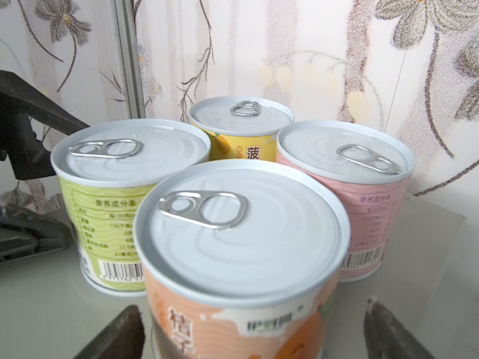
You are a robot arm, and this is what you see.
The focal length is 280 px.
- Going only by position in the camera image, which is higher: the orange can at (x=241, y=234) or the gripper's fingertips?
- In the camera image, the orange can at (x=241, y=234) appears higher than the gripper's fingertips.
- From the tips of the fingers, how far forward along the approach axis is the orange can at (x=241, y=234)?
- Close to 0.012 meters.
